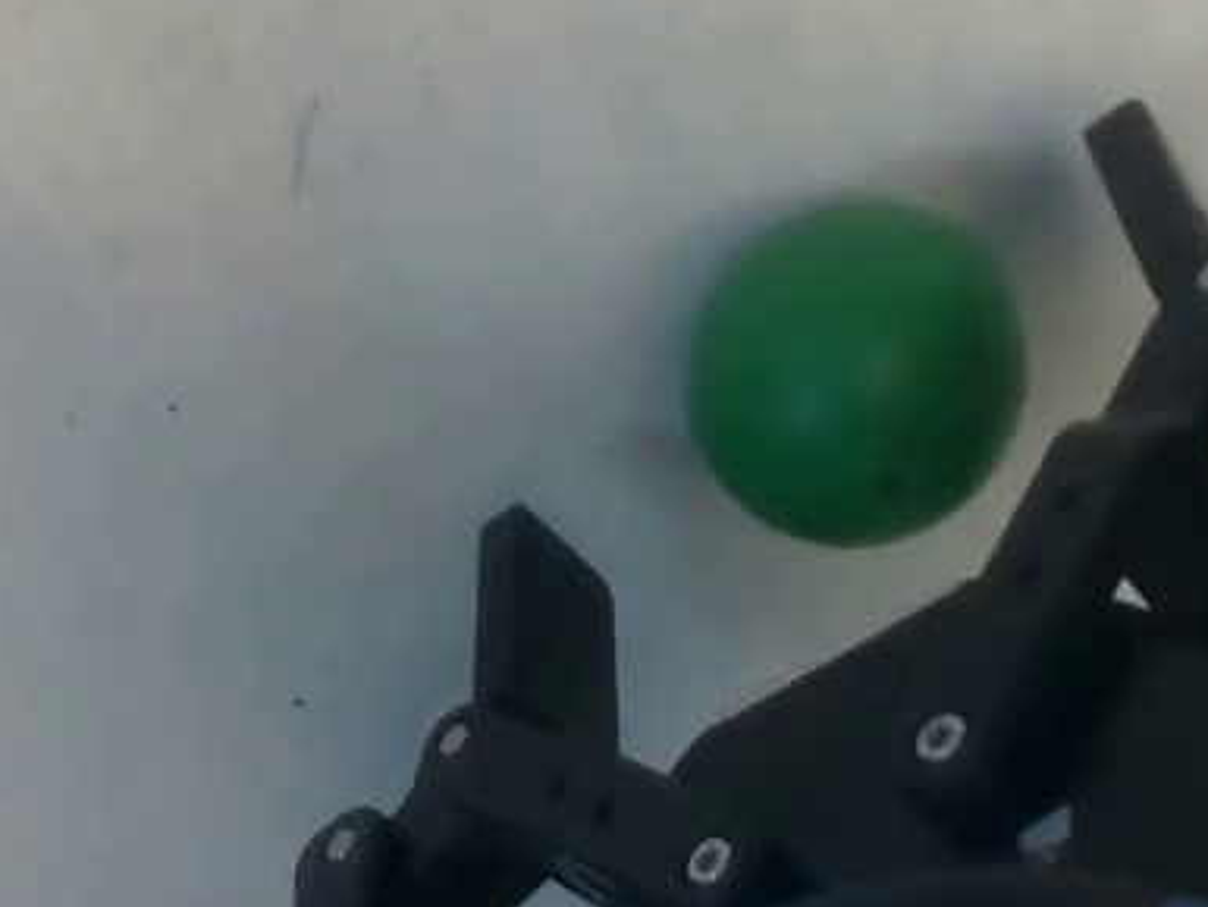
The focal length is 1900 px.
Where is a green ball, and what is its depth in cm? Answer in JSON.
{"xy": [858, 343], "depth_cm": 22.8}
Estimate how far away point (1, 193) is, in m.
0.251
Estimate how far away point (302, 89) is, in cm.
24.2
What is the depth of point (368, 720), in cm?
31.6
